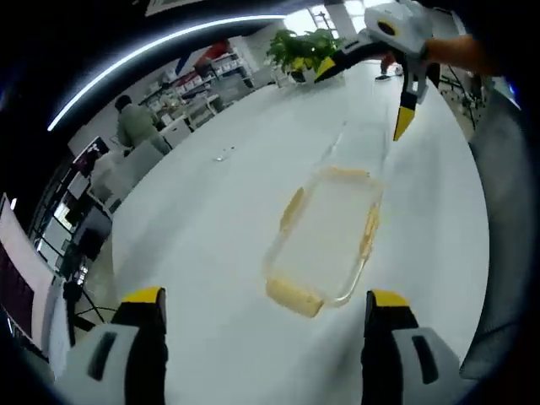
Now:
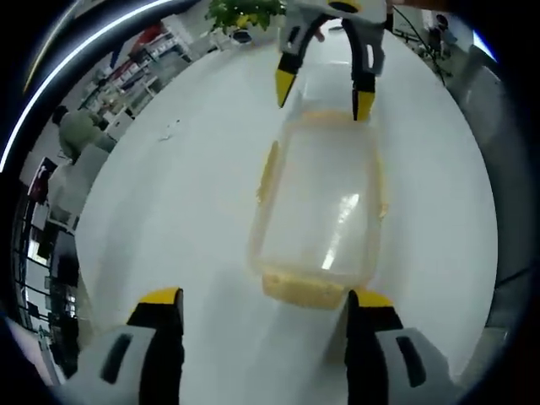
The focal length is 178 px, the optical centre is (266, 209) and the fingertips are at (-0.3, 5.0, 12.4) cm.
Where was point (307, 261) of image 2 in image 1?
[303, 277]
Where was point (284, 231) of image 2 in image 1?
[292, 253]
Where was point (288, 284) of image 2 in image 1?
[284, 289]
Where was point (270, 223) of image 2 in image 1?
[283, 246]
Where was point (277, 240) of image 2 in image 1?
[285, 259]
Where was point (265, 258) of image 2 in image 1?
[273, 270]
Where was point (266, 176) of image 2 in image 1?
[288, 211]
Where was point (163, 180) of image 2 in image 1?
[210, 195]
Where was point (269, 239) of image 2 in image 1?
[280, 257]
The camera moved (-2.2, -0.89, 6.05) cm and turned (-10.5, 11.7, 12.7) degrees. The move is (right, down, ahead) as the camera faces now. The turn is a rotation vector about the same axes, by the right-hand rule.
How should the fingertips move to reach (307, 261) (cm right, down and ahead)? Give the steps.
Same point in image 1: (303, 277)
Lens distortion: too large to triangulate
Estimated depth ≈ 14.0 cm
Right of the camera ≈ 3.4 cm
Down from the camera ≈ 4.3 cm
Offset = (right, down, depth) - fingertips = (3.4, 4.3, 14.0) - (-0.3, 5.0, 12.4) = (3.7, -0.7, 1.6) cm
Between the fingers? no
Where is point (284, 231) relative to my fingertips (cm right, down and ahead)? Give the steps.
Same point in image 1: (292, 253)
Lens distortion: small
With the camera's turn undone = (292, 253) rotated by (10.5, -11.7, -12.7) degrees = (261, 217)
Disparity in x = 261 - 284 = -23 px
Pixels from centre = 261 - 266 = -5 px
Depth = (focal length × move right - pixels from centre × move ahead) / disparity = (178 × (-2.2) - (-5) × 6.05) / (-23) = (-391.6 - (-30.25)) / (-23) = -361.35 / (-23) = 15.7 cm
Right of the camera = (x - centre x) × depth / focal length = (284 - 266) × 15.7 / 178 = 1.6 cm
Down from the camera = (y - centre y) × depth / focal length = (231 - 209) × 15.7 / 178 = 1.9 cm
Offset = (right, down, depth) - fingertips = (1.6, 1.9, 15.7) - (-0.3, 5.0, 12.4) = (1.9, -3.1, 3.3) cm
Between the fingers? no
